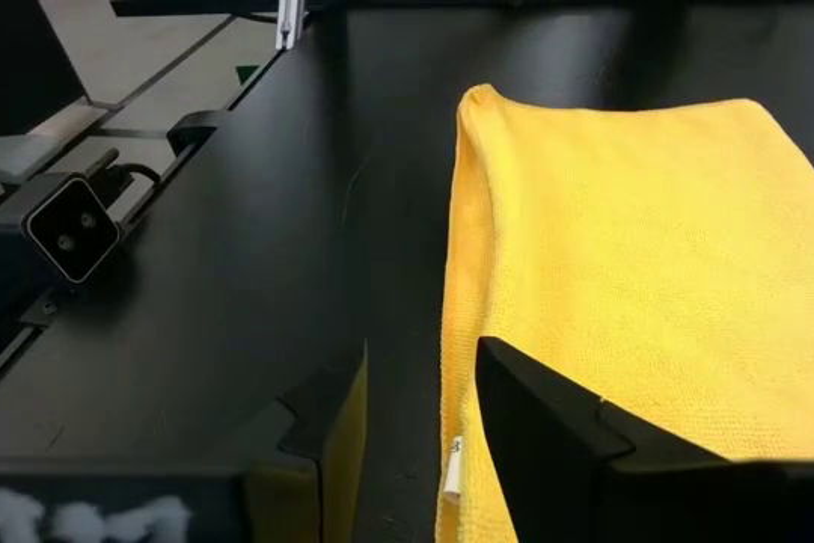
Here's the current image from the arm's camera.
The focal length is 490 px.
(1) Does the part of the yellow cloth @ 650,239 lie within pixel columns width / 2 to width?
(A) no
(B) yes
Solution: (B)
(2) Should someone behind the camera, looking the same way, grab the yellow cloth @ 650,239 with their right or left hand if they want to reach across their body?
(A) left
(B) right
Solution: (A)
